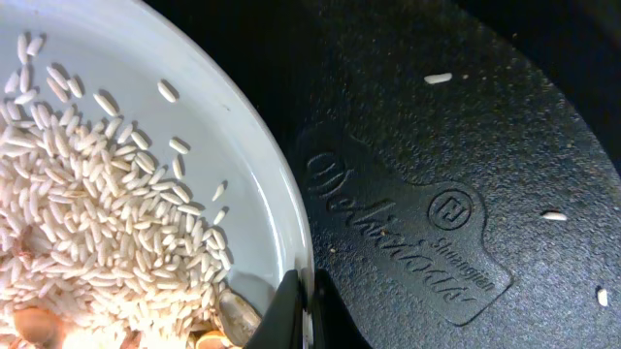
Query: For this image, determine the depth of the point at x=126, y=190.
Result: Approx. 9.6cm.
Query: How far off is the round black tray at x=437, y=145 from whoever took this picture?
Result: Approx. 9.5cm.
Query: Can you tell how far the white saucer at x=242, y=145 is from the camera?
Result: Approx. 9.5cm.
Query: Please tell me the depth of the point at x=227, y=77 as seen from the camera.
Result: Approx. 8.9cm.
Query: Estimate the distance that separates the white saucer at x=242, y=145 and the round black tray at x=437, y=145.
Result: Approx. 5.9cm.
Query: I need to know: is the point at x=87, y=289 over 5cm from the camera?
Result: Yep.
